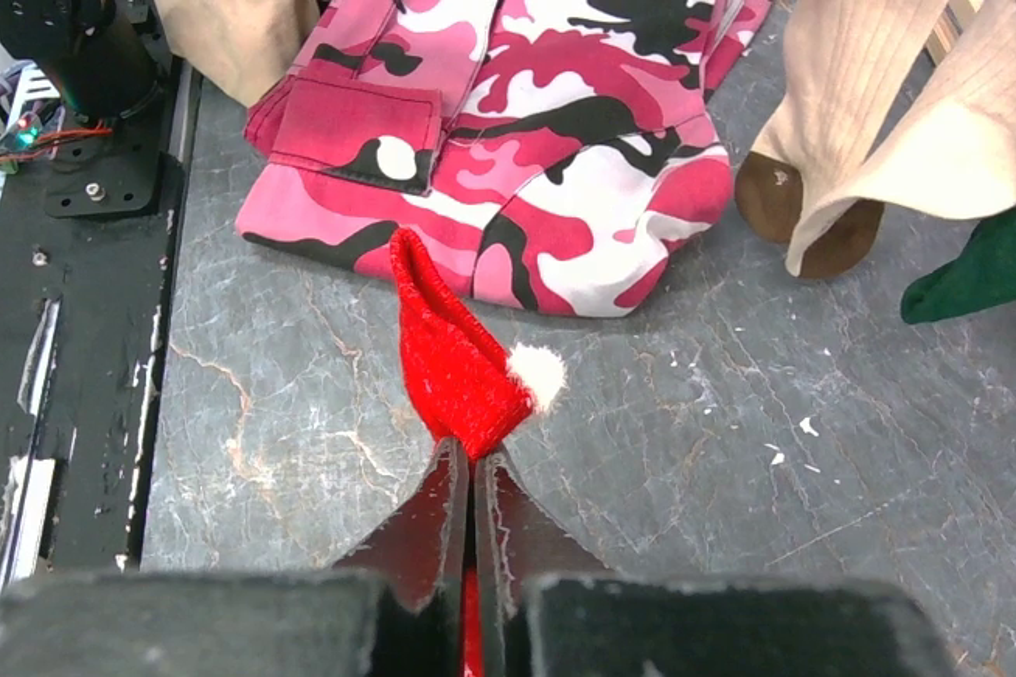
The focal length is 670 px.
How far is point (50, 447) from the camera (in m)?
0.366
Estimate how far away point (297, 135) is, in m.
0.397
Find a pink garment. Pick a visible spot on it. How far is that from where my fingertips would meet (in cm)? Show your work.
Where the fingertips would meet: at (474, 450), depth ≈ 15.0 cm
Pink garment: at (496, 124), depth ≈ 39.9 cm
Ahead = object depth - fingertip depth = 39.9 - 15.0 = 24.9 cm
Right of the fingertips ≈ 1.0 cm
Down from the fingertips ≈ -16.6 cm
Total distance = √(ahead² + right² + down²) = √(24.9² + 1.0² + (-16.6)²) = 29.9 cm
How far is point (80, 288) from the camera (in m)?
0.402
